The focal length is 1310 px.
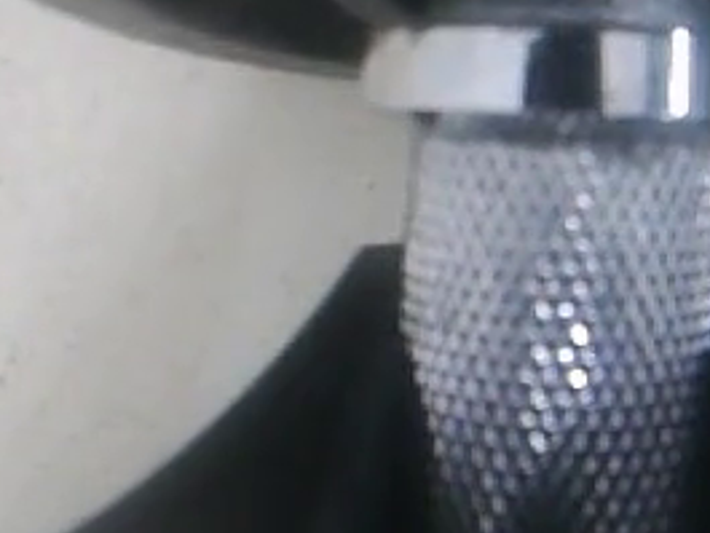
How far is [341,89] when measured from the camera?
0.170 metres

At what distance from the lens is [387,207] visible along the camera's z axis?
0.561ft

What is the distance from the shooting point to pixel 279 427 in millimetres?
92

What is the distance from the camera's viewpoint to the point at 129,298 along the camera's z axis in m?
0.177

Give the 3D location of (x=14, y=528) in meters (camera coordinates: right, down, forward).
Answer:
(-0.042, 0.032, 0.181)

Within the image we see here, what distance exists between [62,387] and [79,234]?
1.9 centimetres

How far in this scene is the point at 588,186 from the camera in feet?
0.309

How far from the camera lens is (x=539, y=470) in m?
0.096

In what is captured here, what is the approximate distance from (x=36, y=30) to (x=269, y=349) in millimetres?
51

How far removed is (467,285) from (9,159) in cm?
9.6

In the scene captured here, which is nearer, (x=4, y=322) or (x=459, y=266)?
(x=459, y=266)

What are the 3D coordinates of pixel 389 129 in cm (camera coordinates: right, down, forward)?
(0.4, -1.7, 17.0)

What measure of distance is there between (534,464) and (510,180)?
20 millimetres

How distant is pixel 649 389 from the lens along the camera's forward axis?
3.79 inches

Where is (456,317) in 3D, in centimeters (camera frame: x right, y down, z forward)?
(0.8, 0.4, 9.9)

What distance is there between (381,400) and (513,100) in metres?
0.023

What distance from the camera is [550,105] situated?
0.093m

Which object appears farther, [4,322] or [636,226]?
[4,322]

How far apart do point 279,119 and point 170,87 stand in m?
0.015

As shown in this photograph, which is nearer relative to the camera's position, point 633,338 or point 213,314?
point 633,338

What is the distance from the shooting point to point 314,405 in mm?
94
